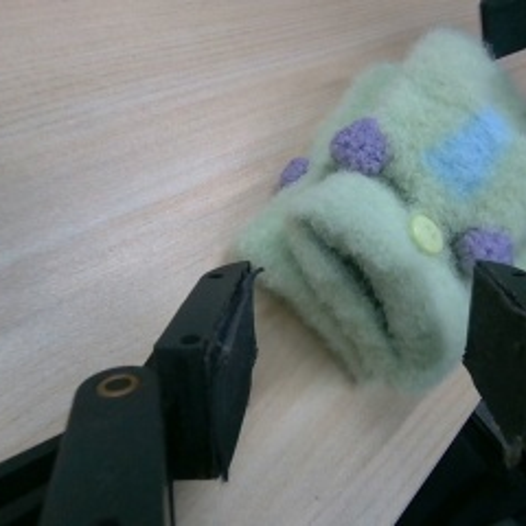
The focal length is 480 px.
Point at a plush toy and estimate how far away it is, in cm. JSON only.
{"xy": [424, 191], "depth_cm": 13.0}
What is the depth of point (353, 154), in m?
0.13
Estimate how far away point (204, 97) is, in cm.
15.7
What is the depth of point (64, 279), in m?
0.11
